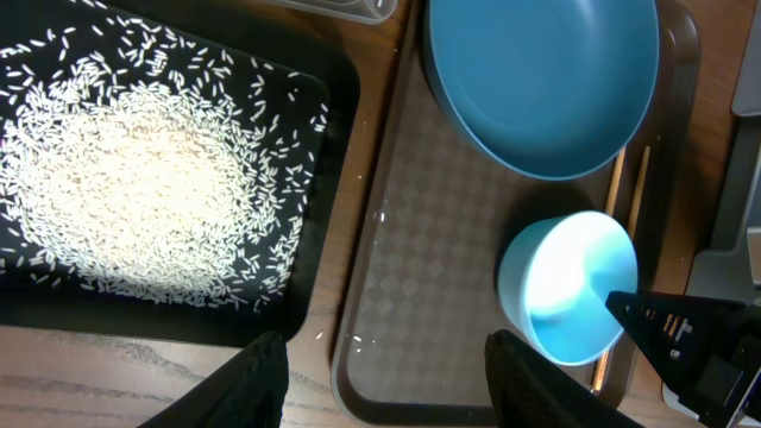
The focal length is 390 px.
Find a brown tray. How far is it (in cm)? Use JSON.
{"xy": [453, 203], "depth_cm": 30.6}
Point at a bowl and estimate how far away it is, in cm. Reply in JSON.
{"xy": [568, 259], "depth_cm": 34.0}
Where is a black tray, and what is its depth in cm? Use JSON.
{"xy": [64, 308], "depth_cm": 21.3}
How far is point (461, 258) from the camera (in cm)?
31.2
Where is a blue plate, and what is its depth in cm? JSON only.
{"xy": [542, 64], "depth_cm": 32.1}
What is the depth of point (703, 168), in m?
0.405
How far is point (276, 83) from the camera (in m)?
0.254
